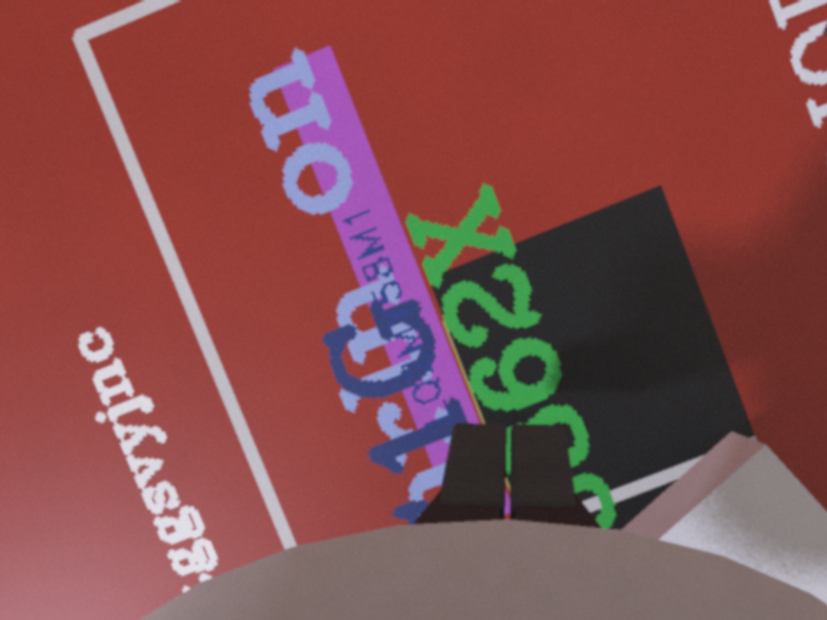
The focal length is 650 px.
You're trying to reach the block. Move left or right? Reply in plain English. -> To bring the tool in line with the block, nudge it right.
How do I reposition the tool tip sideways and up or down so it's aimed at the point at (5,23)? Reply in plain English. -> Lining the jaws up with the point at (5,23) requires a translation of 9.6 centimetres left and 6.5 centimetres up.
How much higher or lower than the tool line is the block, as seen by the wrist camera? Reply in plain English. -> Aligning the fingers with the block, as seen in the wrist camera, takes a vertical move of 1.7 centimetres down.
In the image, to point at the point at (305,120), up or down for the end effector? Reply in plain English. -> In the wrist camera frame, the gripper points at the point at (305,120) by going up.
How far away along the pointing direction is the point at (5,23) from the gripper fingertips? Reply in plain English. -> The fingertips would draw level with the point at (5,23) after a forward move of 4.5 centimetres.
In the approach direction, what's the distance between the fingertips and the point at (305,120)? Reply in plain English. -> Counting only the direction the gripper points, the point at (305,120) is ahead of the jaw tips by 3.8 centimetres.
